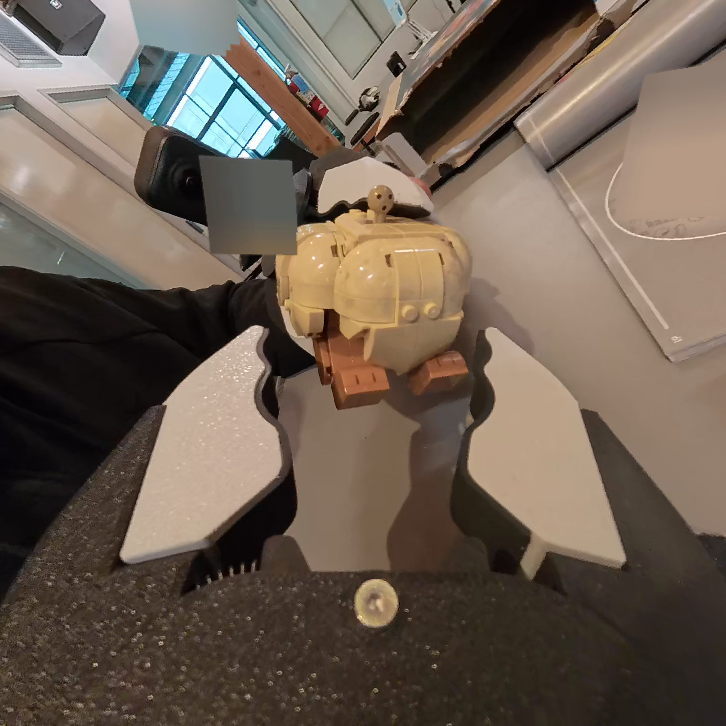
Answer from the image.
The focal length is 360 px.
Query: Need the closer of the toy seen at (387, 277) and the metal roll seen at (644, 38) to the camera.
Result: The toy
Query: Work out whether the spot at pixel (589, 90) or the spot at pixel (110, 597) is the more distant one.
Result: The spot at pixel (589, 90)
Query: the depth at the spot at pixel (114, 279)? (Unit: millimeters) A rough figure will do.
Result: 2794 millimetres
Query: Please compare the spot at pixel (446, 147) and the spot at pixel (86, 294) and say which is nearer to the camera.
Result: The spot at pixel (86, 294)
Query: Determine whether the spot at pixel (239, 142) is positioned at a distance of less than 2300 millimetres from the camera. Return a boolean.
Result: False
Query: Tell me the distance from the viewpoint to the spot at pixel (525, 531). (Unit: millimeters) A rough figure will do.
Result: 63 millimetres
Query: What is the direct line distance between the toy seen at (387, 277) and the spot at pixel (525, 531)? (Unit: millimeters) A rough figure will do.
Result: 77 millimetres
